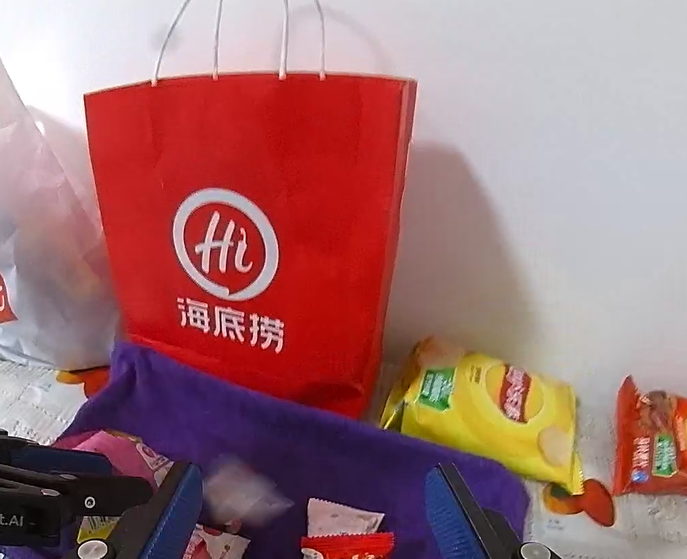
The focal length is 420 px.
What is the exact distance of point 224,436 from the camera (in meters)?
0.309

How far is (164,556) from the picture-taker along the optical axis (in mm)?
67

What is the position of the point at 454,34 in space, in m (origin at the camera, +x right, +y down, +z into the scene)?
(0.092, -0.206, 0.295)

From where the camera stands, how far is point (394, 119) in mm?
212

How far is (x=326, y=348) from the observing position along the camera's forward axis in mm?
296

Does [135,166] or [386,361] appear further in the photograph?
[386,361]

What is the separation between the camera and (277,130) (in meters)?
0.233

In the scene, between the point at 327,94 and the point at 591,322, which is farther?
the point at 591,322

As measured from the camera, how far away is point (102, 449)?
0.708 feet

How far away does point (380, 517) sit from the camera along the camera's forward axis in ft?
0.827

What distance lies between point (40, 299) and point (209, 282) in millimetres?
175

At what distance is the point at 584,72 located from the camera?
0.922 feet

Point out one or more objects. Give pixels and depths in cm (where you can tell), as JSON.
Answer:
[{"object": "white packet", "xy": [344, 517], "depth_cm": 24.9}, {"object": "orange snack bag", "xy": [673, 449]}, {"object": "white plastic bag", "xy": [41, 227], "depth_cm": 29.5}, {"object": "blurred packet", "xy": [245, 497], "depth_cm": 26.5}, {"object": "purple towel", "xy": [306, 443], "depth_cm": 30.5}, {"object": "red paper bag", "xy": [252, 239], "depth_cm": 27.5}]

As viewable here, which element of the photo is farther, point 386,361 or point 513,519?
point 386,361

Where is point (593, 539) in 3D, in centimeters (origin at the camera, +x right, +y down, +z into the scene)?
(21.7, 20.1, 25.2)

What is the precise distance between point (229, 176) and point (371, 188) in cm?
9.1

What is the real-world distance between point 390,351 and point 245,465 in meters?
0.193

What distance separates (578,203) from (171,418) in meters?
0.403
